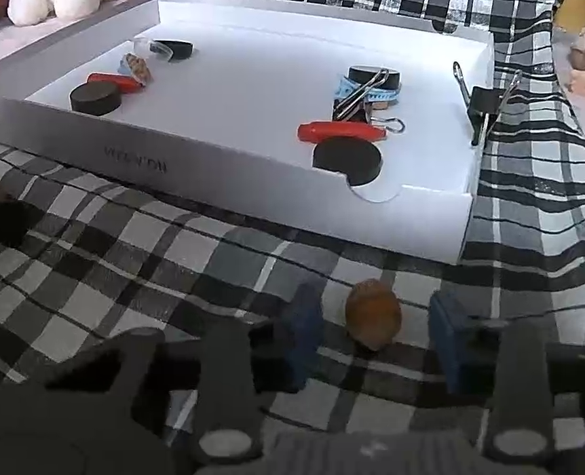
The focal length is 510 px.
### Depth to the surface at (270,216), please. Reply in plain English.
Roughly 21.2 cm from the viewpoint.

### I'd like the distance from the camera to the surface at (220,212). Reply in plain English.
21.9 cm from the camera.

### Please report how much more distance separates the camera from the surface at (37,181) than from the surface at (150,370). Reply in plain English.
Looks like 16.0 cm.

### Please report the distance between the lens and the surface at (68,349). Reply in plain English.
Maybe 16.4 cm.

### Work out how far the surface at (383,311) is from the camera's viewpoint. Reply in plain English.
Maybe 15.6 cm.

